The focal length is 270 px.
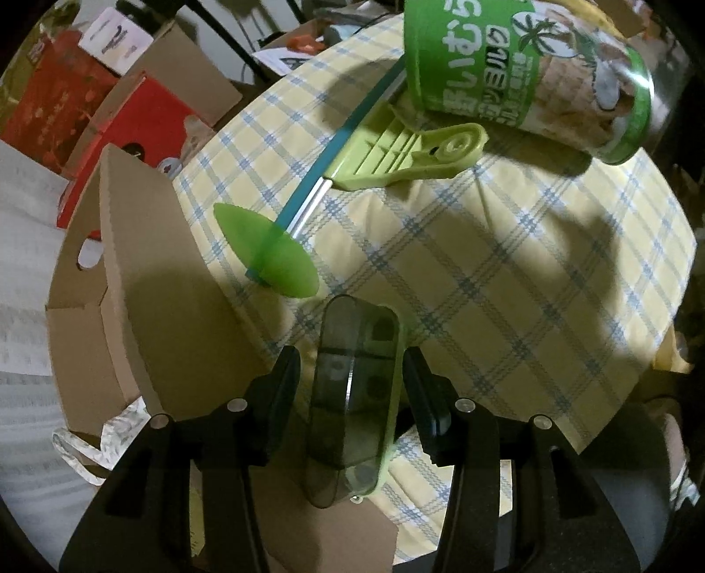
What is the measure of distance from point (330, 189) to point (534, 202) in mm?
135

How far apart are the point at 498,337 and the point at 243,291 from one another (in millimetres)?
165

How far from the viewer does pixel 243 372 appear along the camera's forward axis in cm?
14.2

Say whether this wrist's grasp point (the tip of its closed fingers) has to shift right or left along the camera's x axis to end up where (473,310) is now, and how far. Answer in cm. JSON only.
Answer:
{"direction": "right", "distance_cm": 6.8}

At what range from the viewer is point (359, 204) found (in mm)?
167

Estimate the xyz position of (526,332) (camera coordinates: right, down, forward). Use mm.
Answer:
(99, 27, 129)

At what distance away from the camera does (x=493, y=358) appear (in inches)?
5.20

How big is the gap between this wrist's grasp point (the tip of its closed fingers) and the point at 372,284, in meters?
0.046

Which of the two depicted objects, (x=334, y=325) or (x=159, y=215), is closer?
(x=334, y=325)

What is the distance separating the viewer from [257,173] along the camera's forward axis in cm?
19.5

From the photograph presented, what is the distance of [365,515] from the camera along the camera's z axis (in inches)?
4.65

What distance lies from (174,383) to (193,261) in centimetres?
11.2

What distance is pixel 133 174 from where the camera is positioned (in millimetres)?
159

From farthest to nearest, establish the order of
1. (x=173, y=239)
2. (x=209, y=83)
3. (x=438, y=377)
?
(x=209, y=83)
(x=173, y=239)
(x=438, y=377)

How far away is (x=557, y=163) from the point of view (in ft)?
0.440

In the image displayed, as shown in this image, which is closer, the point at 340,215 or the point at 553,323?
the point at 553,323

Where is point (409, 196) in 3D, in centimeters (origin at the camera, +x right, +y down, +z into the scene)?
(3.6, -5.4, 15.9)

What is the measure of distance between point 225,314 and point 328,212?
9.8cm

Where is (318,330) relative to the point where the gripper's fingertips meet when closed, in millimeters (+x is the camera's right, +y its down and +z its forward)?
(-19, -7, 32)

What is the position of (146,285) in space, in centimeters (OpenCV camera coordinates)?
(-10.8, 0.0, 11.5)

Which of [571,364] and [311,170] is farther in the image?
[311,170]

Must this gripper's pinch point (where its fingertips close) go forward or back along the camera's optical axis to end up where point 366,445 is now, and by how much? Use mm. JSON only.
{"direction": "back", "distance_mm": 29}

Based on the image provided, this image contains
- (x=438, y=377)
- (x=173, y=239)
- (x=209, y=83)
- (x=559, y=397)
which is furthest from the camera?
(x=209, y=83)

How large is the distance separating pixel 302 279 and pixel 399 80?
0.172m

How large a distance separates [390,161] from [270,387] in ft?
0.482

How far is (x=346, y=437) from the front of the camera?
9.6 centimetres

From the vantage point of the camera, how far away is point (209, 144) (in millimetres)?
219
